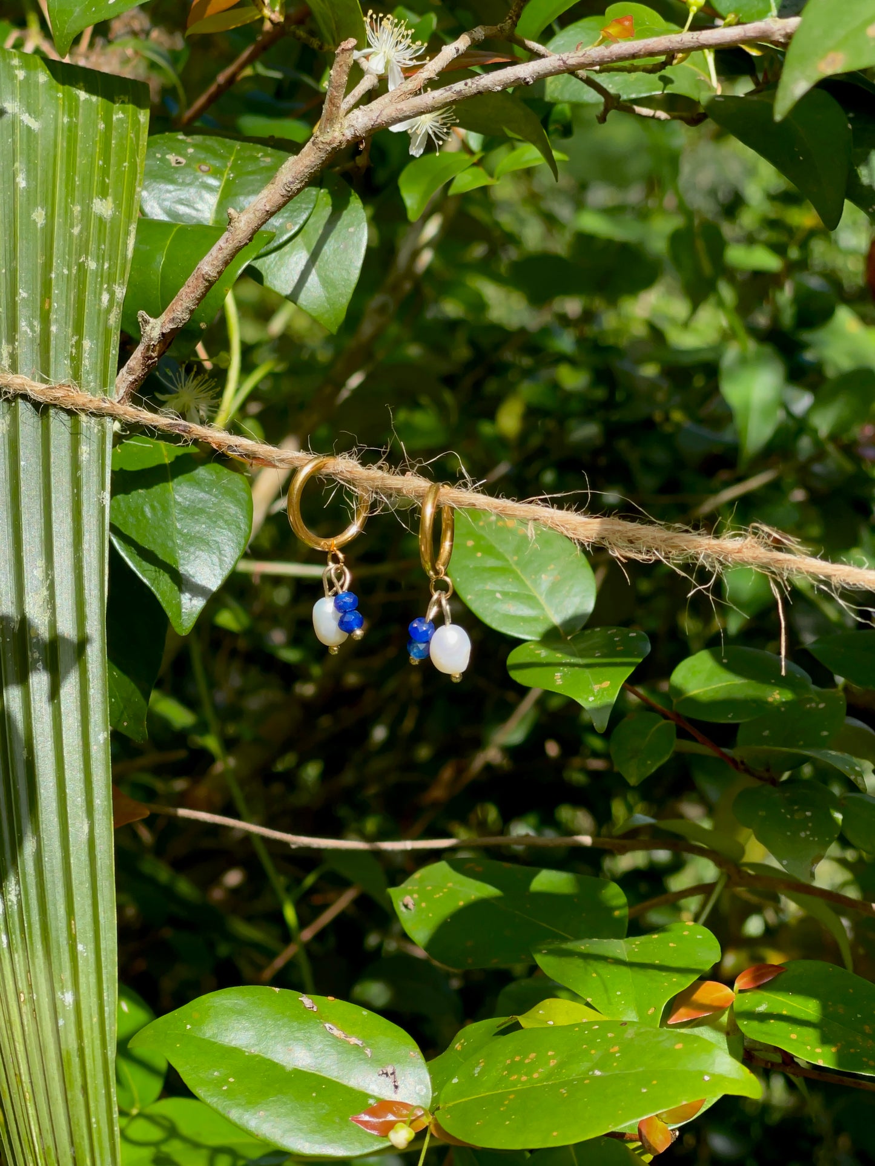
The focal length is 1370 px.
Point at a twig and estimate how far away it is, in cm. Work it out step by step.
Location: (391, 117)
Endpoints: (115, 382), (797, 19)
Apparent size = sqrt((797 - 115)**2 + (382 - 19)**2) = 773 px
Real size ~ 12.4 cm
Distance = focal length * real size / apparent size = 1370 * 12.4 / 773 = 22.0 cm
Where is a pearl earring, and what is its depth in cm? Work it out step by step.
Location: (335, 574)
Endpoints: (309, 462), (335, 653)
Apparent size = sqrt((335 - 309)**2 + (653 - 462)**2) = 193 px
Real size ~ 3.3 cm
Distance = focal length * real size / apparent size = 1370 * 3.3 / 193 = 23.4 cm
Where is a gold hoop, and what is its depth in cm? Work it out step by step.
Location: (301, 523)
Endpoints: (295, 473), (344, 546)
Apparent size = sqrt((344 - 295)**2 + (546 - 473)**2) = 88 px
Real size ~ 1.5 cm
Distance = focal length * real size / apparent size = 1370 * 1.5 / 88 = 23.4 cm
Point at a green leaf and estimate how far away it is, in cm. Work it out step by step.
Location: (582, 1083)
Endpoints: (440, 1102), (741, 1065)
Apparent size = sqrt((741 - 440)**2 + (1102 - 1065)**2) = 303 px
Real size ~ 4.6 cm
Distance = focal length * real size / apparent size = 1370 * 4.6 / 303 = 20.8 cm
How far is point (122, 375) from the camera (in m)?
0.23
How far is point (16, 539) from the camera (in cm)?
22.2
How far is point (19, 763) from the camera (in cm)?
22.1
